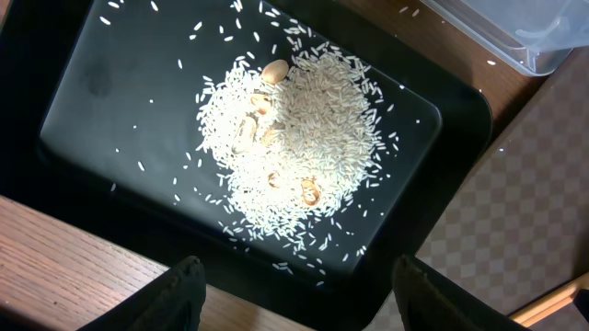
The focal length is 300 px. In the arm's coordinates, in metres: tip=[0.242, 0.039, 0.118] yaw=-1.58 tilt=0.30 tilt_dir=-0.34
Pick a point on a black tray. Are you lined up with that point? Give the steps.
Black tray: pixel (51, 168)
Going straight down, the gripper lands at: (278, 182)
Offset right in the image ≈ -0.156 m
Offset up in the image ≈ 0.011 m
Image right, in the arm's axes = (cos(yaw), sin(yaw)) = (cos(-1.58), sin(-1.58)) = (-0.009, -1.000)
Image up, in the arm's axes = (-sin(yaw), cos(yaw)) = (1.000, -0.009)
Move = offset right × image right + offset up × image up = -0.156 × (-0.009, -1.000) + 0.011 × (1.000, -0.009) = (0.012, 0.156) m
New position = tip + move = (0.242, 0.039) + (0.012, 0.156) = (0.254, 0.195) m
Distance to move = √(0.012² + 0.156²) = 0.156 m
Lined up (within 0.02 m)? 0.156 ≥ 0.02, so no
